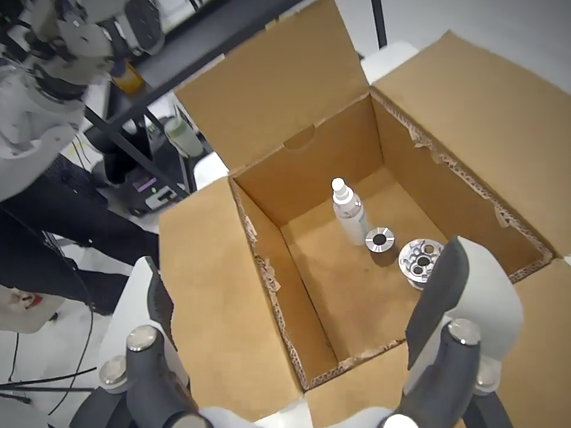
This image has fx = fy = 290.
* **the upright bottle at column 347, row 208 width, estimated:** 4 cm
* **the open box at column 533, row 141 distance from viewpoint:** 26 cm
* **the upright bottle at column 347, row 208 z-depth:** 36 cm
